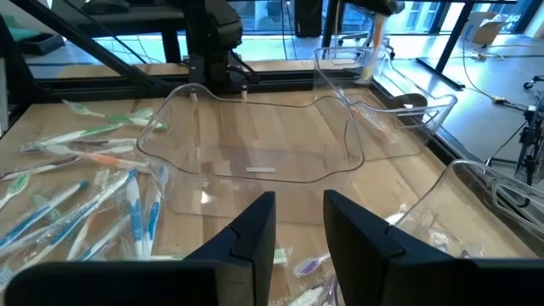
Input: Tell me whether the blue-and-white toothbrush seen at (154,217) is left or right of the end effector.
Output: Left
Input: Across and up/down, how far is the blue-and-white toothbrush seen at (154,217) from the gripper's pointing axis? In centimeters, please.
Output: Left: 16.2 centimeters and down: 13.4 centimeters
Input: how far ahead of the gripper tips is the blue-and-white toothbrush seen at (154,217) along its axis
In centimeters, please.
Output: ~18.9 centimeters
